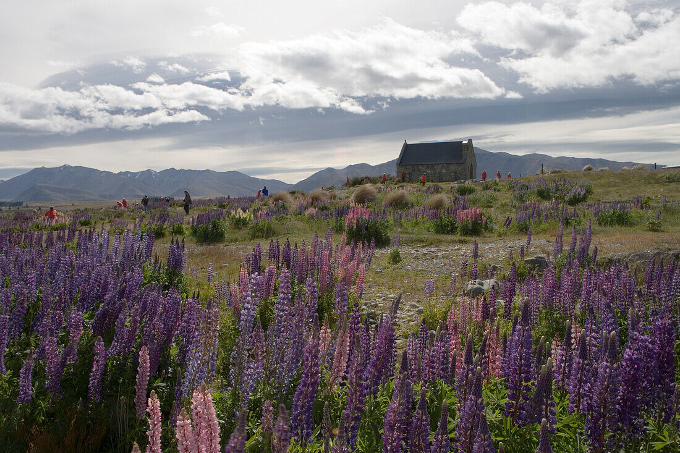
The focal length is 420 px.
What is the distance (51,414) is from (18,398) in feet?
1.46

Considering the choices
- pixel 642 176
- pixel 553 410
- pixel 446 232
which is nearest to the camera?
pixel 553 410

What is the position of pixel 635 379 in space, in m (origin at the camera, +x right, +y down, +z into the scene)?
(1.91, 0.99, 2.73)

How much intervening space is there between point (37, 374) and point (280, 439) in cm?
336

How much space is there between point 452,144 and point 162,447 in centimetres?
7229

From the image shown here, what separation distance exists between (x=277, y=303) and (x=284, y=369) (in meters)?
1.02

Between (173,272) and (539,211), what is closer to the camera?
(173,272)

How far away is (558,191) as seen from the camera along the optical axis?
2883cm

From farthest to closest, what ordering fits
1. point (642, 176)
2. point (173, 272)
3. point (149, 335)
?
point (642, 176) > point (173, 272) > point (149, 335)

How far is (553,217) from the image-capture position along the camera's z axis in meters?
19.4

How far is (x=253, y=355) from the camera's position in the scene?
5.32 meters

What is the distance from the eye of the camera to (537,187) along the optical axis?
31000 millimetres

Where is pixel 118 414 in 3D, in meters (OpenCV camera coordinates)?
(-1.78, 1.51, 3.40)

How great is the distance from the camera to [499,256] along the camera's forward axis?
1281 cm

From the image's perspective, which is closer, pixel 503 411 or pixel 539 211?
pixel 503 411

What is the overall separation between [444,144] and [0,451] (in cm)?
7241

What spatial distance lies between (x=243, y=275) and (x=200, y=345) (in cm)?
275

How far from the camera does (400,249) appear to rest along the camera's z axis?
613 inches

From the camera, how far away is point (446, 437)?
2.29 m

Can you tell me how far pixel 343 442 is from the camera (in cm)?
209

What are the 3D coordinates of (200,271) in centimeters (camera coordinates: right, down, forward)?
(-404, 131, 1226)

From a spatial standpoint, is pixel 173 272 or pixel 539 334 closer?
pixel 539 334

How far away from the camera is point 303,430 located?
2836 millimetres
